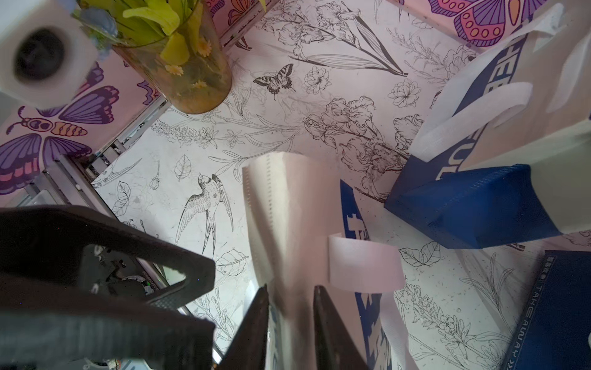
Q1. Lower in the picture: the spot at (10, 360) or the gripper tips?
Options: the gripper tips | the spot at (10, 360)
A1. the spot at (10, 360)

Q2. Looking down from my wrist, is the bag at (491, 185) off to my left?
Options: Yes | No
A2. No

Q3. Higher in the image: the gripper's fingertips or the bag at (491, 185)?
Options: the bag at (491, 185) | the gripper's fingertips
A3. the bag at (491, 185)

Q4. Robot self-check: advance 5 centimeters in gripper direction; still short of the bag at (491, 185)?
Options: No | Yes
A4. Yes

